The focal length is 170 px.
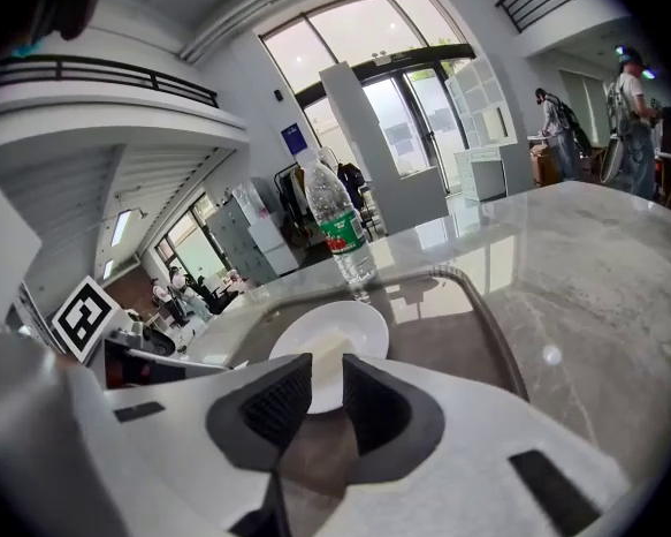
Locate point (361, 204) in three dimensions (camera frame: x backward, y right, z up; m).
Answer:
(-2.575, 0.415, 0.989)

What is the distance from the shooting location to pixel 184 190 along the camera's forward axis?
272.2 cm

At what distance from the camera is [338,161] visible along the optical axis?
8.179 ft

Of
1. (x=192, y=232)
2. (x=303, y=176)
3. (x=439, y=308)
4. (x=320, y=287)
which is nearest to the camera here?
(x=439, y=308)

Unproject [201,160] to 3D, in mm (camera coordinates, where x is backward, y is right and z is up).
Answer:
(-2400, -2480, 2028)

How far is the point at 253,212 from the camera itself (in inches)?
100.68

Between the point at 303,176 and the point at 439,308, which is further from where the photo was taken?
the point at 303,176

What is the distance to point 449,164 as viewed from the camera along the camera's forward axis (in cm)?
247.9

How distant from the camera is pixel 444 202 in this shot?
4.591 ft

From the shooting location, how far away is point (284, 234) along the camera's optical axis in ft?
8.809

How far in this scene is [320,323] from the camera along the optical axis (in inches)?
9.45

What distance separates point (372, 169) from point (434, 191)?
59.3 cm

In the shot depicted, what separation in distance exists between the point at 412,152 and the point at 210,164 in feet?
12.083

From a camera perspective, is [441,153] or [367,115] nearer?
[367,115]

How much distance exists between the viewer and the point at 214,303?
247.1cm

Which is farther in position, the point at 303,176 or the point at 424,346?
the point at 303,176

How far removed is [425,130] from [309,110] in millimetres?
2040

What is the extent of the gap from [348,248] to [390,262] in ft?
0.334

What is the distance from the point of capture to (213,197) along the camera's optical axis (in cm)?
285.3

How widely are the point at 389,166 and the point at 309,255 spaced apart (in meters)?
2.143

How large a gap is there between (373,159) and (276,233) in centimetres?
184.6

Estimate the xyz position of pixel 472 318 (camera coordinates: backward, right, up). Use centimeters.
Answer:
(-15.2, 14.3, -5.2)

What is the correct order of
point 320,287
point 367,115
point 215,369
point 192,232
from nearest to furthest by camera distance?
1. point 215,369
2. point 320,287
3. point 367,115
4. point 192,232
